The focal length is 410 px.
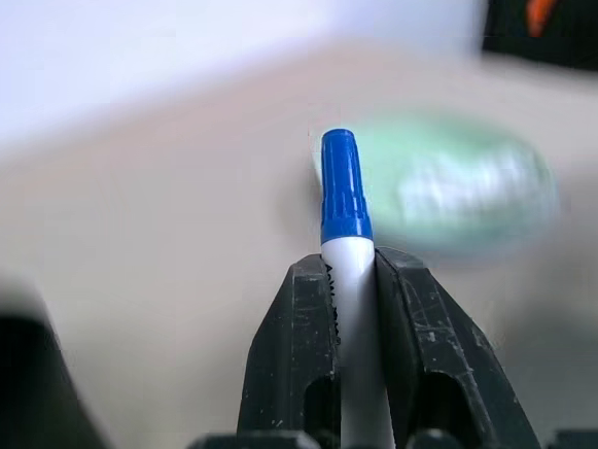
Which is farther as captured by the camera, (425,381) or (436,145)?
(436,145)

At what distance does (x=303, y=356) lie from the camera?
6.2cm

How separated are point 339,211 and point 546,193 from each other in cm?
29.7

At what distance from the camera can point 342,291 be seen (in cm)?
8.9

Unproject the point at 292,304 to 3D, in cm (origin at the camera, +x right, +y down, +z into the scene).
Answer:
(-0.1, 1.4, 7.3)

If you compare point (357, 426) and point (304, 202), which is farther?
point (304, 202)

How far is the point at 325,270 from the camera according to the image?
8.8 cm

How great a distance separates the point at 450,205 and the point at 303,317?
28.1 cm

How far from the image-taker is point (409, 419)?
0.211 ft

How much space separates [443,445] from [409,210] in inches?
10.94

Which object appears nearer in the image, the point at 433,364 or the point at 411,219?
the point at 433,364

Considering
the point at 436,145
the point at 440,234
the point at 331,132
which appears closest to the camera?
the point at 331,132

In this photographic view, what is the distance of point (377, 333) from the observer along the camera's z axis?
0.08 meters

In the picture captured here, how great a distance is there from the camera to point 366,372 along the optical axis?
8.1cm

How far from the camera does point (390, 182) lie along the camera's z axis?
13.59 inches

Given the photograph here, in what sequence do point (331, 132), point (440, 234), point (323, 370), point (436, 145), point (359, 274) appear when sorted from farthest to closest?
point (436, 145) > point (440, 234) > point (331, 132) > point (359, 274) > point (323, 370)

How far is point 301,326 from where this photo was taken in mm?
67

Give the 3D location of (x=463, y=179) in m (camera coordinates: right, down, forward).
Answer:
(0.141, -0.039, 0.344)

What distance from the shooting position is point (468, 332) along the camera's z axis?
6.7 centimetres

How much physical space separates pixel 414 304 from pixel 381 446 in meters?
0.03

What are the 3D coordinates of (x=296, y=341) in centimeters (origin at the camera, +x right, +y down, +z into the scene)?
(0.0, 1.8, 6.4)

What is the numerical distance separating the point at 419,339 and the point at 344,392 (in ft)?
0.08
